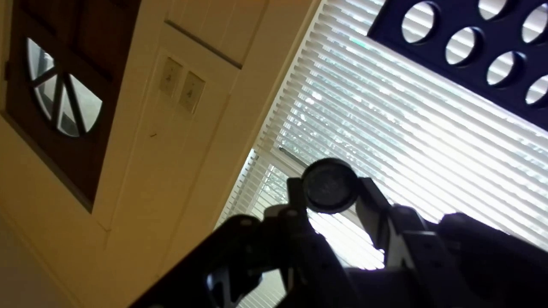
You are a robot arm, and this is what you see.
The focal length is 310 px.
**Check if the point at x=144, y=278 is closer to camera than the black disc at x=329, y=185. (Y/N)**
N.

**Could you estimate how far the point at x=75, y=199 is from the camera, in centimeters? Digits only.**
134.3

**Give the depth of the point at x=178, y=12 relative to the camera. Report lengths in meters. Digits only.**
0.891

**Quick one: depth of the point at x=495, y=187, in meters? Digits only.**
0.625

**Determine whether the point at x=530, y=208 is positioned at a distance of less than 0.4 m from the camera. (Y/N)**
N.

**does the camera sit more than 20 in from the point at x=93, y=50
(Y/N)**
Y.

